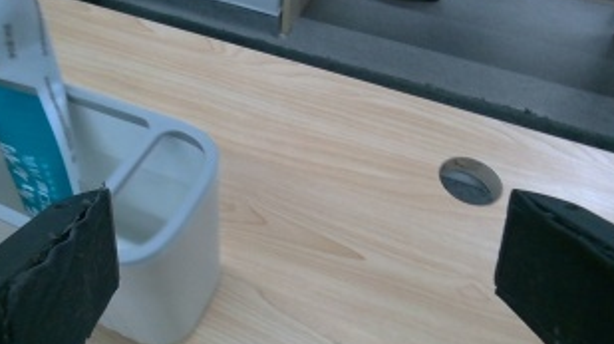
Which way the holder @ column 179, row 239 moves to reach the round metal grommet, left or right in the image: right.
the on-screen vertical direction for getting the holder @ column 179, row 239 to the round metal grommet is up
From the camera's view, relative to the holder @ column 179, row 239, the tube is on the left.
